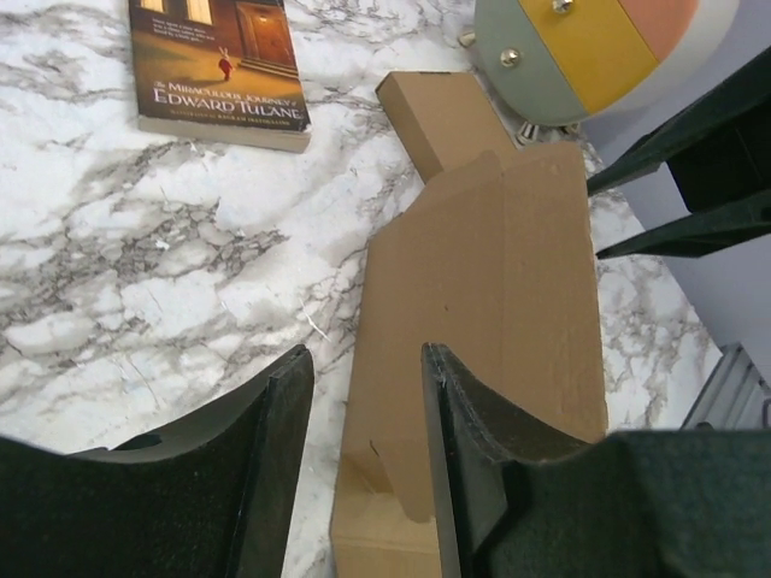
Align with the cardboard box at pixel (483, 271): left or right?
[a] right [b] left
[a] right
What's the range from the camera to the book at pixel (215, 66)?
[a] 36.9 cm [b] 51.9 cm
[a] 36.9 cm
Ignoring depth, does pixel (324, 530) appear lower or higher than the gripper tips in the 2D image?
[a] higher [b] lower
[b] lower
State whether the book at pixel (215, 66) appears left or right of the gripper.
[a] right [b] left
[b] left
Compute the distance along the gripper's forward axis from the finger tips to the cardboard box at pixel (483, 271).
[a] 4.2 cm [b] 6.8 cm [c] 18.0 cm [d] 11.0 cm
[d] 11.0 cm
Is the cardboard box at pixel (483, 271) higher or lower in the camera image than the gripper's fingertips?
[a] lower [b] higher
[b] higher
